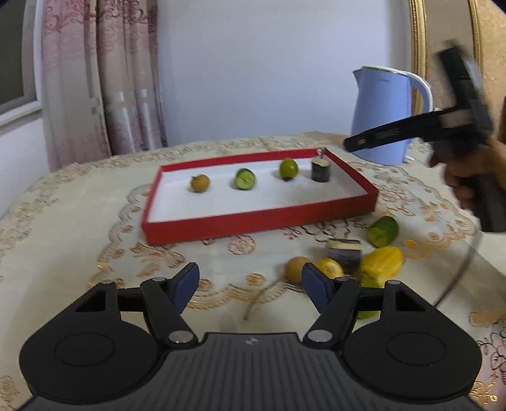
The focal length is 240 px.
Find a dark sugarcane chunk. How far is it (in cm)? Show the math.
Pixel: (320, 171)
Endpoints: (321, 157), (321, 182)
Size in the image = 182 - 157 = 25 px
Real size: about 4.4 cm
Depth = focal length * real size / size in the image = 240 * 4.4 / 25 = 42.2 cm
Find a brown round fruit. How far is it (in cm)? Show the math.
Pixel: (200, 182)
Endpoints: (189, 183), (210, 183)
Size in the image = 210 - 189 = 21 px
Real size: about 3.3 cm
Depth = focal length * real size / size in the image = 240 * 3.3 / 21 = 37.7 cm
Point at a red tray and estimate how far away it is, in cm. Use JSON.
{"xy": [253, 223], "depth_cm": 27.6}
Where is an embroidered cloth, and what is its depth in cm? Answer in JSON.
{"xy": [79, 221], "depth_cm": 31.3}
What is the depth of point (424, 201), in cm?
34.1
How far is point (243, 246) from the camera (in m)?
0.27
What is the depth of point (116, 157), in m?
0.57
